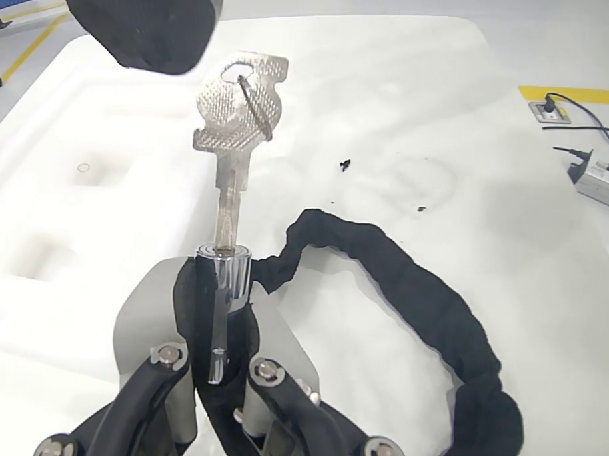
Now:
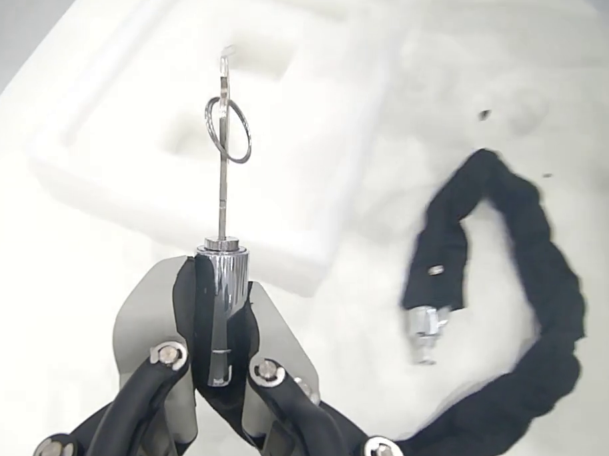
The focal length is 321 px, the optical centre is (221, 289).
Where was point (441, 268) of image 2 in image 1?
hidden
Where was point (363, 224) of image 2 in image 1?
hidden
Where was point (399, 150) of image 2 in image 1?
[252, 219]
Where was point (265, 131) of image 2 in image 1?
[99, 235]
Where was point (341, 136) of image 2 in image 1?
[164, 226]
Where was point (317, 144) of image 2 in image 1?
[142, 238]
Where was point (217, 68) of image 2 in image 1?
[68, 185]
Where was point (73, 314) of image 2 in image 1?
out of view
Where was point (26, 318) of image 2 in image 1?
out of view
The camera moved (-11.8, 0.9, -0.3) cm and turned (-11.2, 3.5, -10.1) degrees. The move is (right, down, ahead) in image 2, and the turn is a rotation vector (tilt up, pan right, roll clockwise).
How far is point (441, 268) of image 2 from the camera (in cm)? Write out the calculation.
Match in image 1: hidden, so can't triangulate
Depth ≈ 19.5 cm
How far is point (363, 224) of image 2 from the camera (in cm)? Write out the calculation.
Match in image 1: hidden, so can't triangulate
Depth ≈ 22.6 cm
